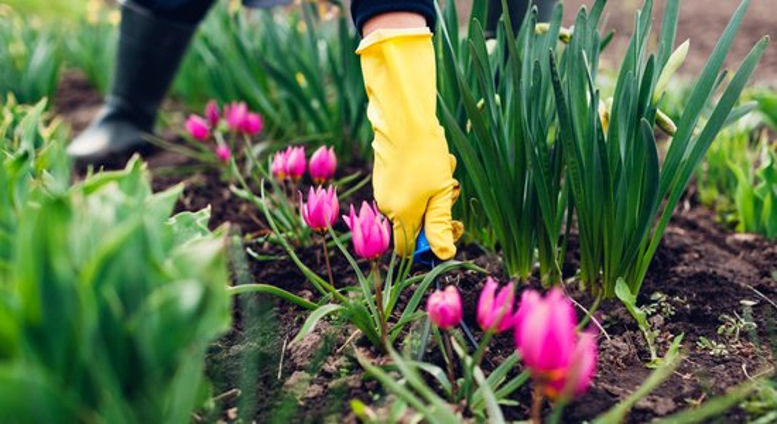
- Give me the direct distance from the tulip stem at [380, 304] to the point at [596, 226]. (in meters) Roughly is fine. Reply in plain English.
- In the real scene, the tulip stem at [380, 304] and the point at [596, 226] are separated by 0.3 m, point to point.
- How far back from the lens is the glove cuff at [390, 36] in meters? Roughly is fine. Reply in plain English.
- The z-distance from the camera to the glove cuff at [390, 36] is 1.4 m.
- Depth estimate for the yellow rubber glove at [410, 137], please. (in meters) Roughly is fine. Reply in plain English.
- The distance from the camera to the yellow rubber glove at [410, 137] comes out to 1.4 m.
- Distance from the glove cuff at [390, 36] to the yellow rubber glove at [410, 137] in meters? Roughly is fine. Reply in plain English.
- As the crow flies, the yellow rubber glove at [410, 137] to the glove cuff at [390, 36] is 0.1 m.
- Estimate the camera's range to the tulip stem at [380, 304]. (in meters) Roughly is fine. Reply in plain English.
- The depth of the tulip stem at [380, 304] is 1.3 m.
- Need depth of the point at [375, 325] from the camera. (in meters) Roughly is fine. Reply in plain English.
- The point at [375, 325] is at a depth of 1.4 m.
